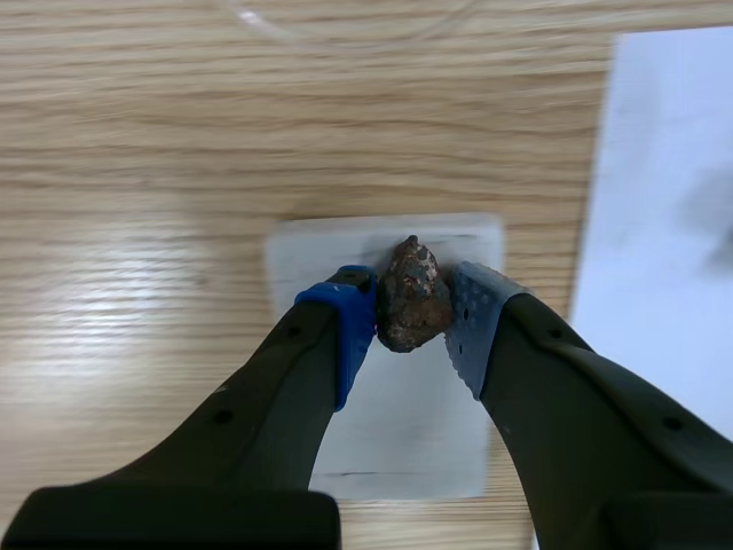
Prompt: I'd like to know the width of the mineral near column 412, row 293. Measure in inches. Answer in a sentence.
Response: The span of the mineral near column 412, row 293 from edge to edge is 0.8 inches.

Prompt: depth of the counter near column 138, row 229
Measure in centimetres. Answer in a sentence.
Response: The z-distance from the camera to the counter near column 138, row 229 is 12.4 centimetres.

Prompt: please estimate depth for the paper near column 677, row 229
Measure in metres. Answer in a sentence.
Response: The distance between the lens and the paper near column 677, row 229 is 0.119 metres.

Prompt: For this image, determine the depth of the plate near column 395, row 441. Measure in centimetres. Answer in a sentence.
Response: The plate near column 395, row 441 sits 13.8 centimetres from the camera.

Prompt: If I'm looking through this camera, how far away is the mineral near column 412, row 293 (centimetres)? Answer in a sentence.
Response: The estimated depth of the mineral near column 412, row 293 from the camera is 11.9 centimetres.

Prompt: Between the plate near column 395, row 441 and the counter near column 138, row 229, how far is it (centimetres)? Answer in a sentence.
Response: The distance separating the counter near column 138, row 229 and the plate near column 395, row 441 is roughly 9.7 centimetres.

